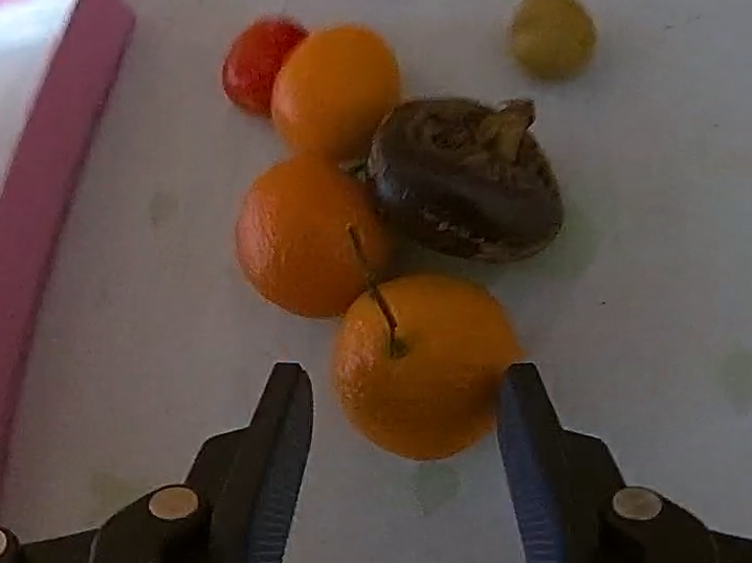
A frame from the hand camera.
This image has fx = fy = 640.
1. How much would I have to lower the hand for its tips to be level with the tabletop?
About 2.5 centimetres.
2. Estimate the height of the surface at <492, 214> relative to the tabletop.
About 2.9 centimetres.
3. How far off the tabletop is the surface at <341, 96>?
About 2.4 centimetres.
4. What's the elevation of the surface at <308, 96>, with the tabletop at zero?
About 2.5 centimetres.
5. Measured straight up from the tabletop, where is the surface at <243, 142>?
About 0.0 centimetres.
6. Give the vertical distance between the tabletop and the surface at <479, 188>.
About 3.3 centimetres.
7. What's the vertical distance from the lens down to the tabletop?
About 15.3 centimetres.
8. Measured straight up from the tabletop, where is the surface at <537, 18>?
About 1.7 centimetres.
